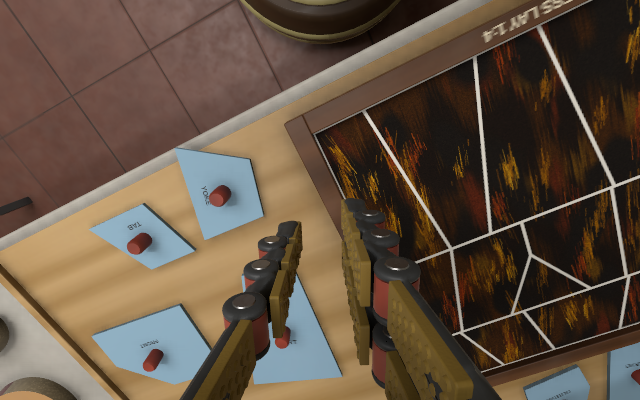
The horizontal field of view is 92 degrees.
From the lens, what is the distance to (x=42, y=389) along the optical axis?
32.4cm

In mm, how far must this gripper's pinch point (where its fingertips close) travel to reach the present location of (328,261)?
105

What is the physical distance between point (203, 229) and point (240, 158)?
0.229ft

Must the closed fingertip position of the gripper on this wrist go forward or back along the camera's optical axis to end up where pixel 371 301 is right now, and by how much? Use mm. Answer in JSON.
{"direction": "back", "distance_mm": 41}

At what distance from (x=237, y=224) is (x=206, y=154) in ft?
0.20

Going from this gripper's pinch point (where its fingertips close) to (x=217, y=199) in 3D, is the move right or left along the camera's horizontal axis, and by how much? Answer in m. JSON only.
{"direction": "left", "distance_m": 0.077}

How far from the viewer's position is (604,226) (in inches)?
9.40

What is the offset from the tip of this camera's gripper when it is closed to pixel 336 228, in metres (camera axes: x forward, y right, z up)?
(0.070, 0.012, 0.005)

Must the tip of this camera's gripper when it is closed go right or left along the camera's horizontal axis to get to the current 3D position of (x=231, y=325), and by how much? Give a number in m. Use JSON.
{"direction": "left", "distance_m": 0.028}

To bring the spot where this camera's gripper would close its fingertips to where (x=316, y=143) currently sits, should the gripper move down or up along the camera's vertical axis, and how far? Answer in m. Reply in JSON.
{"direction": "up", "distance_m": 0.066}

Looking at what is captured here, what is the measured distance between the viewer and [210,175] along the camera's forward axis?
0.24 metres

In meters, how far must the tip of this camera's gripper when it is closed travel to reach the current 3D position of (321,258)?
0.10

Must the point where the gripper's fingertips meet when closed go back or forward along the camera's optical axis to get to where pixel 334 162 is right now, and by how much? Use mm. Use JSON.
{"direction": "forward", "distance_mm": 58}

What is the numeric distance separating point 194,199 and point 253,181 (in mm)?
51

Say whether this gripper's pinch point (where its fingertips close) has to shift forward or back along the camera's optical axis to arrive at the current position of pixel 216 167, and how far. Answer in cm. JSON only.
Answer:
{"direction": "forward", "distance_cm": 6.9}

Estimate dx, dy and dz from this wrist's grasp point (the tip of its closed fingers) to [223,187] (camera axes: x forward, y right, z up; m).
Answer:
(0.070, -0.075, 0.036)

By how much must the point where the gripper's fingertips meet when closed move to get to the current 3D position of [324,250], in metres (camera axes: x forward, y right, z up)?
(0.097, 0.003, -0.017)

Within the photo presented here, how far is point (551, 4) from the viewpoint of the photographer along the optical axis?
0.602ft

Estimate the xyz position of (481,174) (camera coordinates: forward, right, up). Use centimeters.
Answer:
(22.6, 11.8, 1.9)

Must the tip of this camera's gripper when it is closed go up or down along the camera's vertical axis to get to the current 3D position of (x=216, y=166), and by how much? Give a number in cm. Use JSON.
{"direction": "up", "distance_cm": 5.2}
